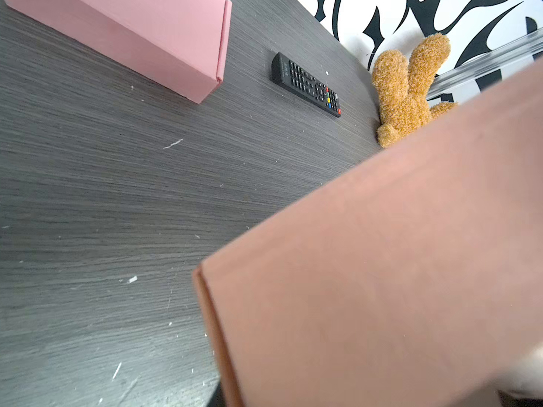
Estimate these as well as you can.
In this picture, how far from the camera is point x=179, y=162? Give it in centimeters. 23.8
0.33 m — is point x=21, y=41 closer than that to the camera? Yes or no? yes
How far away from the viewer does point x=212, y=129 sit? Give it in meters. 0.269
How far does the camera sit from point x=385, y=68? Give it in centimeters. 50.3
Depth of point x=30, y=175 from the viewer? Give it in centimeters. 16.4
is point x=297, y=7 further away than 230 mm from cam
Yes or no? yes
